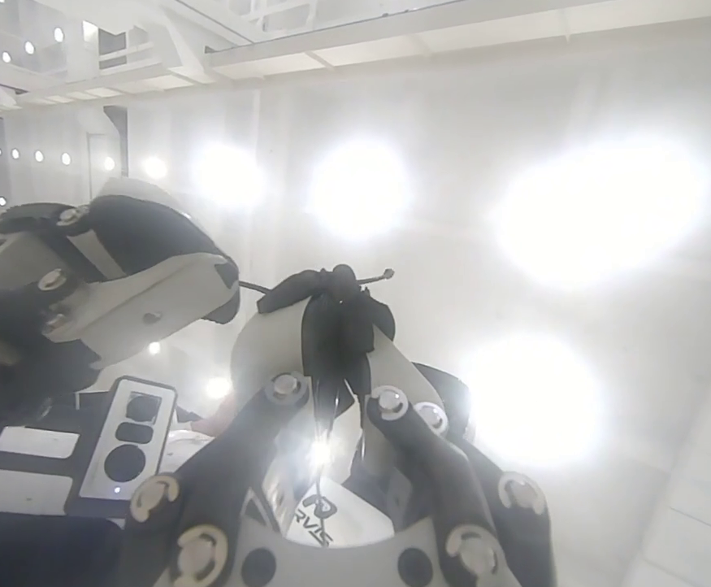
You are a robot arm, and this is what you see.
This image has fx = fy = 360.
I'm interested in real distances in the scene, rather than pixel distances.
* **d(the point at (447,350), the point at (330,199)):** 3.719 m
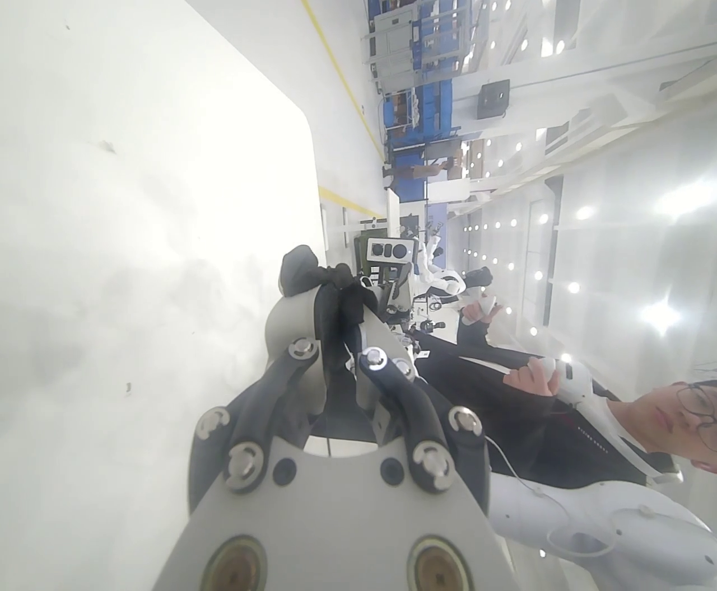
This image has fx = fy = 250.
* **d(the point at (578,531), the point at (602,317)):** 8.835 m
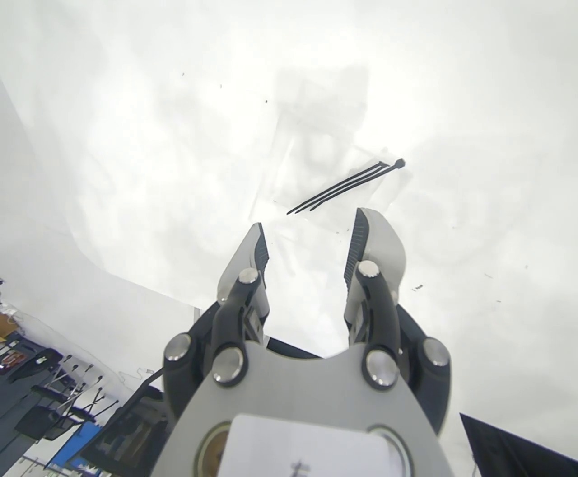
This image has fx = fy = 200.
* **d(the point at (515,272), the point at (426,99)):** 0.181 m
